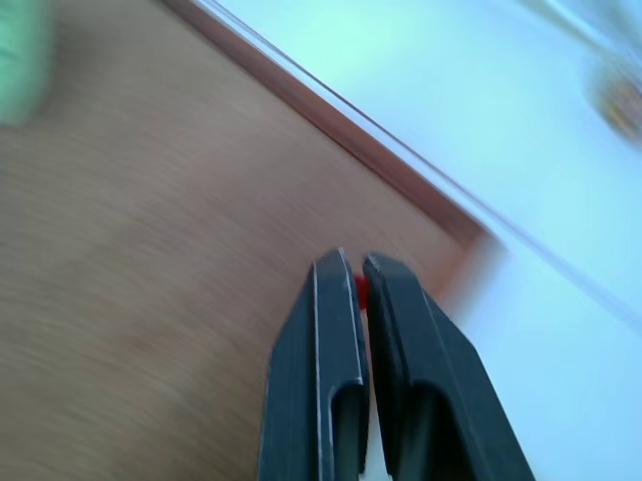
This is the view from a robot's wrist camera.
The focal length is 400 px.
Find out if pixel (403,356) is farther than 27 millimetres from the camera yes
Where along the depth axis is pixel (425,341), counting from the camera? (Unit: millimeters) 64
I'd like the distance from the camera to pixel (450,382). (Unit: millimeters) 59
Measure how far pixel (296,312) and pixel (272,387) are from each other. (Unit: millimeters) 16
